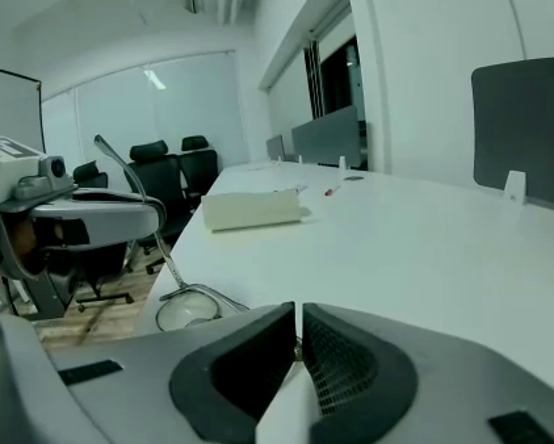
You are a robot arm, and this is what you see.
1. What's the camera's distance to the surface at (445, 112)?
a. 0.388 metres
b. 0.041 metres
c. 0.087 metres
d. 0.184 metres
a
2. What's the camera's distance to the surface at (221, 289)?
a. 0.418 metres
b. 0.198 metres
b
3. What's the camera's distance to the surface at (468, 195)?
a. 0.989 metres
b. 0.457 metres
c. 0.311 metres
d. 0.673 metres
c
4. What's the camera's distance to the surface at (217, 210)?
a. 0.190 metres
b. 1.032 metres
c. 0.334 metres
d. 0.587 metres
c
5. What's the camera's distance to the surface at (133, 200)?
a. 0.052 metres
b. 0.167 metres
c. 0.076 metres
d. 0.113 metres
b
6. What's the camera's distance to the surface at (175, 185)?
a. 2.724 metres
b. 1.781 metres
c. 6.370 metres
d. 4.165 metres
b
